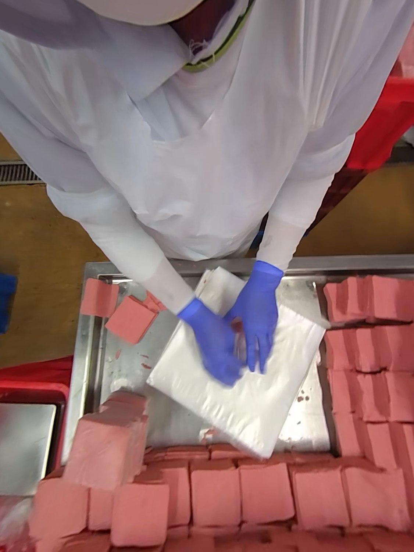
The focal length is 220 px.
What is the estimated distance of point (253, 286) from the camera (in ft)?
1.391

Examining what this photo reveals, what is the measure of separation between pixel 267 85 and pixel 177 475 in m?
0.606

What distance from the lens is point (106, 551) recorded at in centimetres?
37.8

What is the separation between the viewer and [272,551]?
374 mm

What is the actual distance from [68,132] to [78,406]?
1.703ft

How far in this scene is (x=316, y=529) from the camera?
41.6 cm

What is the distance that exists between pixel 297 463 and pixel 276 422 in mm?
106

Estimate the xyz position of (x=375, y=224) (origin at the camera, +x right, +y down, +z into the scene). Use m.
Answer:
(1.300, -0.398, 1.685)

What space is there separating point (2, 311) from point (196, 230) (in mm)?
1560

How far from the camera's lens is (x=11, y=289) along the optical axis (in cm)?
134.2

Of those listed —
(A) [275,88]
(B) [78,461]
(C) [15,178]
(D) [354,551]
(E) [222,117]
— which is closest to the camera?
(A) [275,88]

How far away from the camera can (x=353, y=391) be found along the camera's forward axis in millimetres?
482

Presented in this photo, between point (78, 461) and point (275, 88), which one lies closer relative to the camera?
point (275, 88)

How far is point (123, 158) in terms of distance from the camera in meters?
0.208

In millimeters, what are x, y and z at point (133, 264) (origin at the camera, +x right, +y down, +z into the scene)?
(-124, -19, 367)

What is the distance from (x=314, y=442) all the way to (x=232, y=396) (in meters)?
0.227

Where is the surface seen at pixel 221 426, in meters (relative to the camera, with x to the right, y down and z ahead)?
(0.029, 0.311, 0.450)

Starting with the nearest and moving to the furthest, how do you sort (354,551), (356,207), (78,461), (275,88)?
(275,88), (78,461), (354,551), (356,207)

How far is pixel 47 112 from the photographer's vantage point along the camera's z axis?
176 mm

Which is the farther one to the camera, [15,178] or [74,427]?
[15,178]

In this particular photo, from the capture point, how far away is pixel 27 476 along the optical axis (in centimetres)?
62.8

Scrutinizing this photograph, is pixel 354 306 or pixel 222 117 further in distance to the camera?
pixel 354 306

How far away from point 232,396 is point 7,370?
0.680 m
